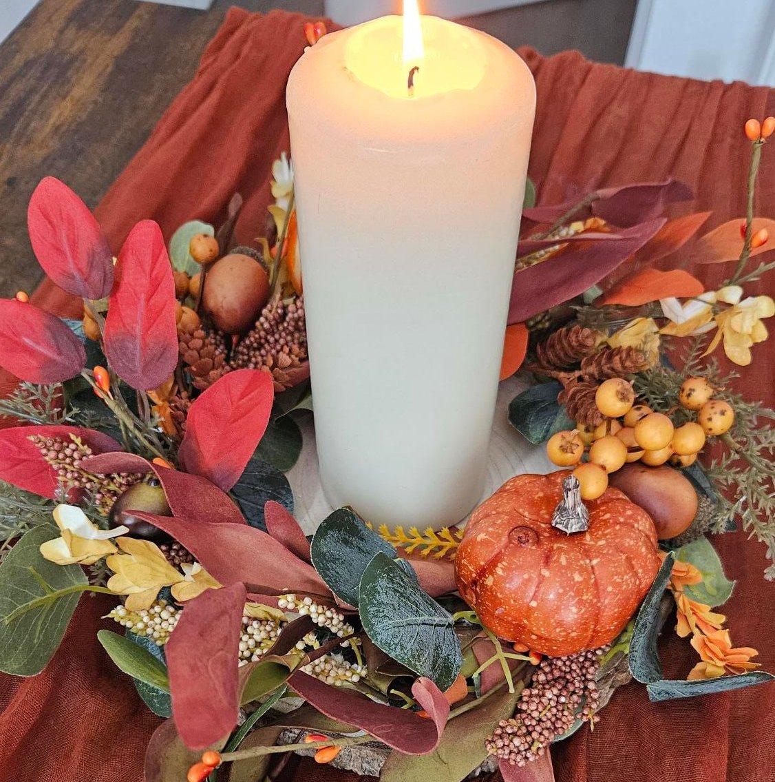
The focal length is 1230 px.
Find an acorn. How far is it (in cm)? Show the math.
Position in the image: (235, 293)
Endpoints: (227, 333), (242, 254)
Size in pixels = sqrt((242 - 227)^2 + (333 - 254)^2) = 80 px
Actual size ≈ 3.5 cm
Depth = focal length * actual size / size in pixels = 1230 * 3.5 / 80 = 53.8 cm
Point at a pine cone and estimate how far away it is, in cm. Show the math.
Position in the image: (612, 364)
Endpoints: (581, 369), (645, 358)
Size in pixels = sqrt((645 - 581)^2 + (369 - 358)^2) = 65 px
Actual size ≈ 2.7 cm
Depth = focal length * actual size / size in pixels = 1230 * 2.7 / 65 = 51.1 cm
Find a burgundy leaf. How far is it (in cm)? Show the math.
Position in the image: (242, 556)
Endpoints: (136, 514), (330, 590)
Size in pixels = sqrt((330 - 136)^2 + (590 - 514)^2) = 208 px
Actual size ≈ 7.6 cm
Depth = focal length * actual size / size in pixels = 1230 * 7.6 / 208 = 44.9 cm
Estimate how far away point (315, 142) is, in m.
0.406
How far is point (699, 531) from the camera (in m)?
0.514
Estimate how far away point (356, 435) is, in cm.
48.3
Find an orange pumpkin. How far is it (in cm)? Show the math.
Position in the image: (555, 566)
Endpoints: (455, 560), (656, 572)
Size in pixels = sqrt((656 - 455)^2 + (572 - 560)^2) = 201 px
Actual size ≈ 7.5 cm
Depth = focal length * actual size / size in pixels = 1230 * 7.5 / 201 = 45.9 cm
